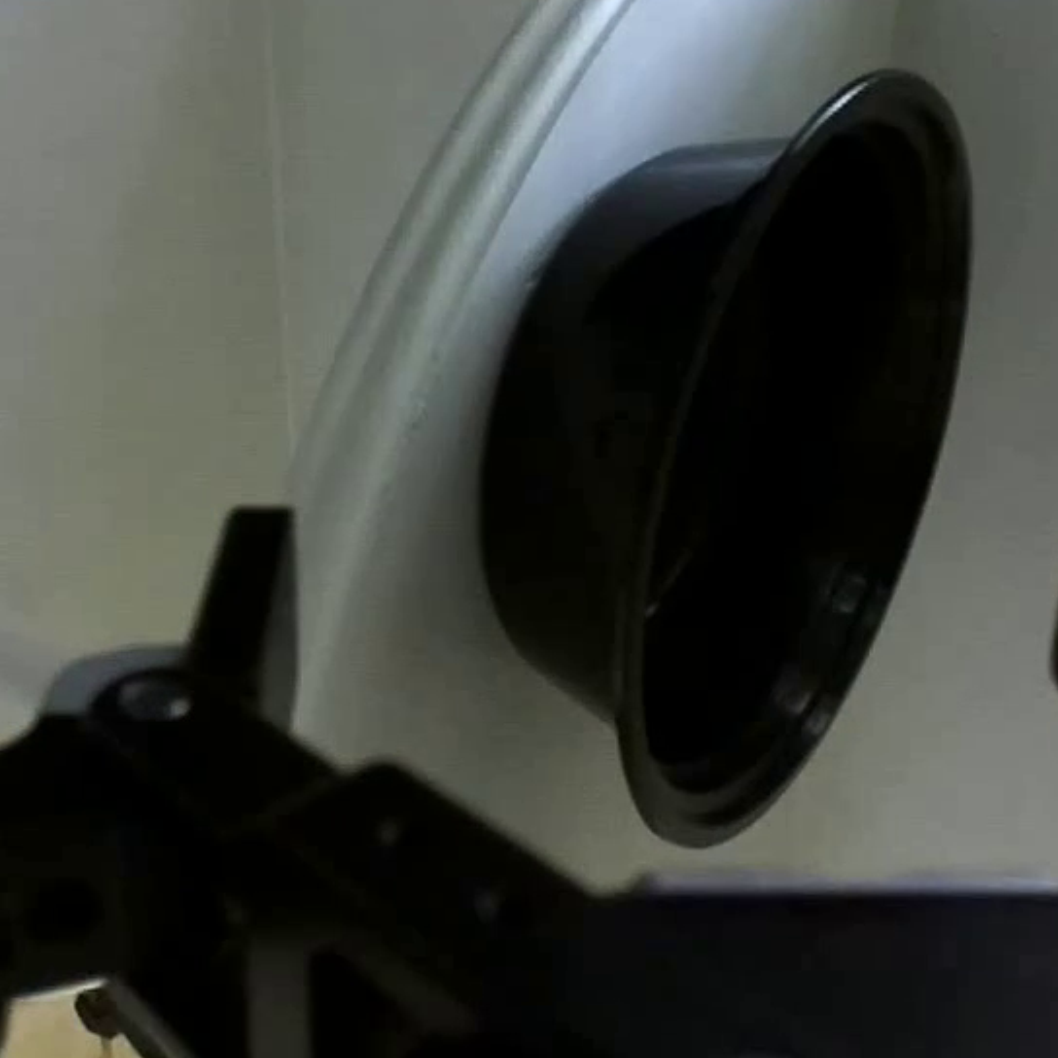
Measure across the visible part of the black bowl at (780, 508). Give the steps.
Real size ≈ 12.1 cm
Edges: (620, 741), (805, 127)
Size in the image = sqrt((805 - 620)^2 + (741 - 127)^2) = 641 px
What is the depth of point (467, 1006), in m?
0.078
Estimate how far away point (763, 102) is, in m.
0.373
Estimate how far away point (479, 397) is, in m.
0.301
